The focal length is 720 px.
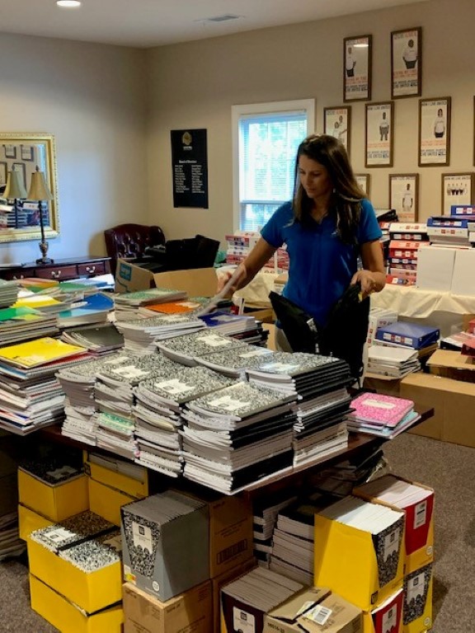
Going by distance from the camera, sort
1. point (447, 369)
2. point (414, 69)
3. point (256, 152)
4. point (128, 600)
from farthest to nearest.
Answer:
point (256, 152) > point (414, 69) > point (447, 369) > point (128, 600)

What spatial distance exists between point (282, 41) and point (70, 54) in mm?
2047

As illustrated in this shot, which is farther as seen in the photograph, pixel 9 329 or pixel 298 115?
pixel 298 115

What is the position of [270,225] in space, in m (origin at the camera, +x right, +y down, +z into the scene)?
(0.13, -0.36, 2.83)

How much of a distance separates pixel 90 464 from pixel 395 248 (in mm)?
3340

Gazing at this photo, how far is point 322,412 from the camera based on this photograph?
6.61 feet

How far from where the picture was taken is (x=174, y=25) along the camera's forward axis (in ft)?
20.5

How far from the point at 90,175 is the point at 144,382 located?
17.9 ft

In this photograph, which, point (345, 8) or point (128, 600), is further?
point (345, 8)

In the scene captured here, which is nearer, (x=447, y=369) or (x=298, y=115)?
(x=447, y=369)

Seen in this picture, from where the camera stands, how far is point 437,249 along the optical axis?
190 inches

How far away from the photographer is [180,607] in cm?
205

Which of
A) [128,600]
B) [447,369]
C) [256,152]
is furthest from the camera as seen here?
[256,152]

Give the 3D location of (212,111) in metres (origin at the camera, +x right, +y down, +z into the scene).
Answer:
(-0.24, -1.98, 6.96)

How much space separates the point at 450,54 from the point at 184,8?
2.05m

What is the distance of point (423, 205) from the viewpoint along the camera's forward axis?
570 cm

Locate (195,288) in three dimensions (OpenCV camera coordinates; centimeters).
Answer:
(-23, -15, 395)

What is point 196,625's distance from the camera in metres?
2.09

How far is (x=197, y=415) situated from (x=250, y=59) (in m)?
5.36

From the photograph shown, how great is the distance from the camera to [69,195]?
22.9ft

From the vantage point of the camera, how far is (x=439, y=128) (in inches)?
217

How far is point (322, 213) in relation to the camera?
2666 mm

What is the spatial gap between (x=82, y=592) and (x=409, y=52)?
4752mm
